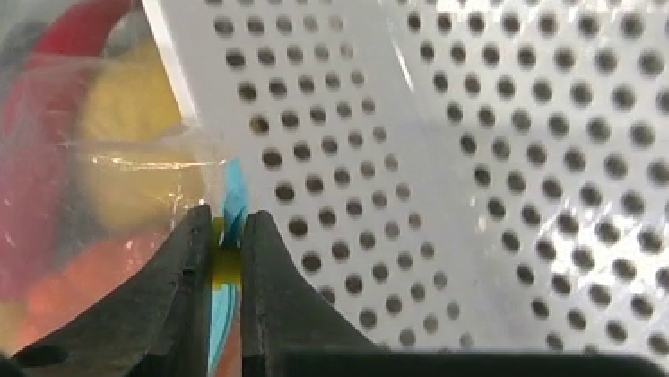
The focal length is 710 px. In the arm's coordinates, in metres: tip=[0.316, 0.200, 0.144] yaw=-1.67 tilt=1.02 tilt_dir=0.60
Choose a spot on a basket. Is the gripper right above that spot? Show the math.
Basket: at (528, 72)
Spot straight below the gripper: (229, 225)
Offset right in the picture ≈ 0.002 m
Offset up in the picture ≈ 0.026 m
Picture right, in the arm's axes = (cos(yaw), sin(yaw)) = (cos(-1.67), sin(-1.67)) = (-0.099, -0.995)
Picture up, in the arm's axes = (-sin(yaw), cos(yaw)) = (0.995, -0.099)
Move = offset right × picture right + offset up × picture up = 0.002 × (-0.099, -0.995) + 0.026 × (0.995, -0.099) = (0.026, -0.005) m
Target = tip + move = (0.316, 0.200) + (0.026, -0.005) = (0.342, 0.195) m
Distance to move = √(0.026² + (-0.005)²) = 0.026 m
Lined up (within 0.02 m)? 0.026 ≥ 0.02, so no
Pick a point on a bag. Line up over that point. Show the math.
Bag: at (69, 187)
Spot straight below the gripper: (229, 225)
Offset right in the picture ≈ -0.095 m
Offset up in the picture ≈ -0.011 m, after correcting for the viewing angle (in raw pixels, the point is above the landing spot)
Picture right, in the arm's axes = (cos(yaw), sin(yaw)) = (cos(-1.67), sin(-1.67)) = (-0.099, -0.995)
Picture up, in the arm's axes = (-sin(yaw), cos(yaw)) = (0.995, -0.099)
Move = offset right × picture right + offset up × picture up = -0.095 × (-0.099, -0.995) + (-0.011) × (0.995, -0.099) = (-0.002, 0.096) m
Target = tip + move = (0.316, 0.200) + (-0.002, 0.096) = (0.314, 0.296) m
Distance to move = √((-0.002)² + 0.096²) = 0.096 m
Lined up to begin with (within 0.02 m)? 0.096 ≥ 0.02, so no
